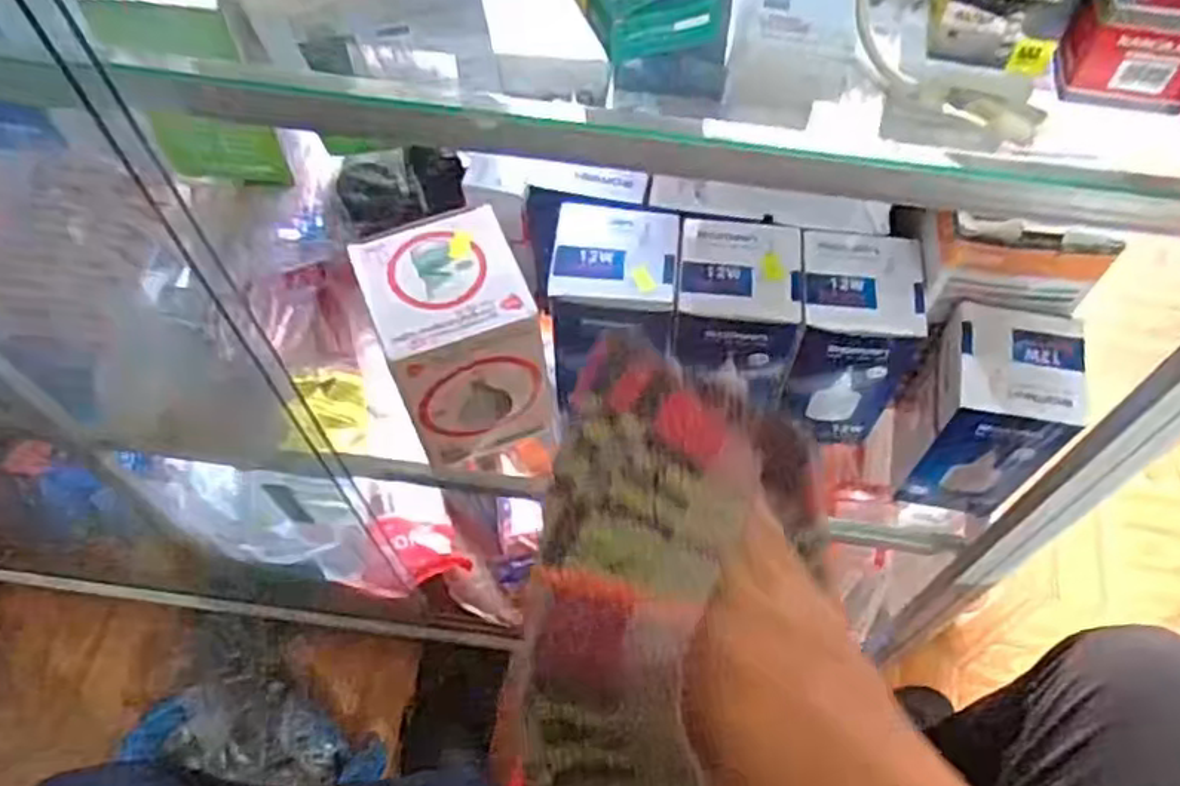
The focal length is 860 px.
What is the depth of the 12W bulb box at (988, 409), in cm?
63.5
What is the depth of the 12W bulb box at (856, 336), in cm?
65.3
